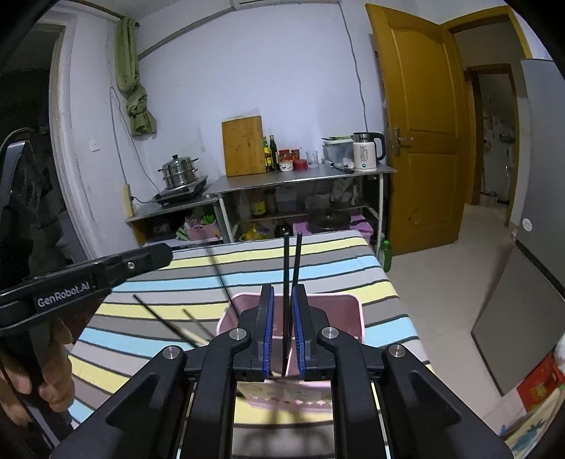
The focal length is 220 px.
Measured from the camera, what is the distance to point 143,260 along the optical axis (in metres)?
0.128

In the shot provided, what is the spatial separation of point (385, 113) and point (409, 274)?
1.211 m

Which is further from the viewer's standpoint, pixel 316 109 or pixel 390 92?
pixel 316 109

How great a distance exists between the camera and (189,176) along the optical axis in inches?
53.19

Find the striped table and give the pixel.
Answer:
(318, 261)

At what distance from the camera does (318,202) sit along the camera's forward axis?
1.572 meters

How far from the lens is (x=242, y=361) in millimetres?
67

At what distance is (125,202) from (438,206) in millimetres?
2354

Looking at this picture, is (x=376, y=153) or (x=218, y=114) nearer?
(x=376, y=153)

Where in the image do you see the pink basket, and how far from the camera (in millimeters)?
[348,311], 226 millimeters

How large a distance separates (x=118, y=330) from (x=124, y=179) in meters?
1.303

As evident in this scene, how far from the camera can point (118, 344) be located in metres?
0.333

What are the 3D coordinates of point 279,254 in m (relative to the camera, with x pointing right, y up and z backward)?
(-0.003, -0.045, -0.579)

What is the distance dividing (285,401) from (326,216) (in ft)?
4.283

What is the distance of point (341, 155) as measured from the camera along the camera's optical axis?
135.5 cm

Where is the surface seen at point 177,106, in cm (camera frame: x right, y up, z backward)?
(-82.2, 104.1, -135.1)

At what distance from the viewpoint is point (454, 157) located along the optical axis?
47.11 inches

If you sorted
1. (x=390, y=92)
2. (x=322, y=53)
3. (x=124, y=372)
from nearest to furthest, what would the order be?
1. (x=124, y=372)
2. (x=390, y=92)
3. (x=322, y=53)

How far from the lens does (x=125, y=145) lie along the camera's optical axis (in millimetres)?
1227
